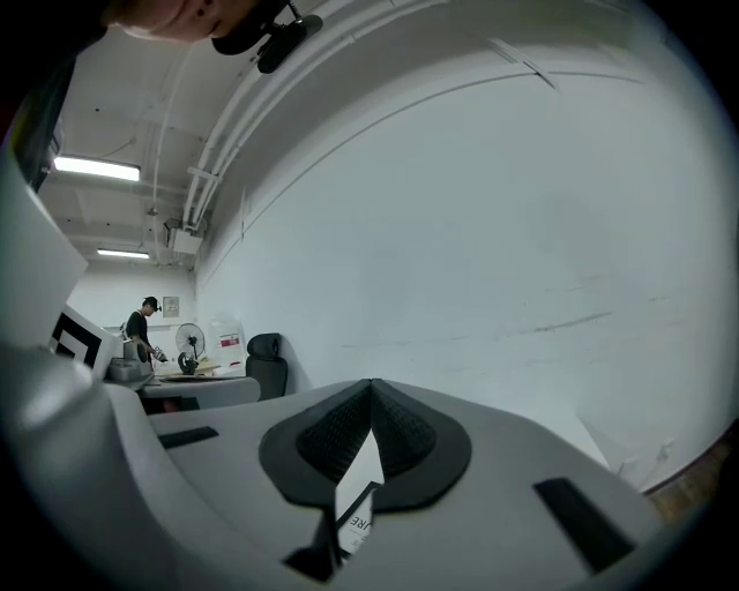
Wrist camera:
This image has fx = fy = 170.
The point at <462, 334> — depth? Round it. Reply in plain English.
The point at <462, 334> lies at roughly 0.53 m from the camera.
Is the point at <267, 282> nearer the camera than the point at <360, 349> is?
nope
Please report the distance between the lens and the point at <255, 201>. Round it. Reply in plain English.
The camera is separated from the point at <255, 201> by 1.38 m.
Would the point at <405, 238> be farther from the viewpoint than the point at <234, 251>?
nope
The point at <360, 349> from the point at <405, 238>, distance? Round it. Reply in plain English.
The real-world distance between the point at <360, 349> and the point at <405, 238> is approximately 0.49 m.
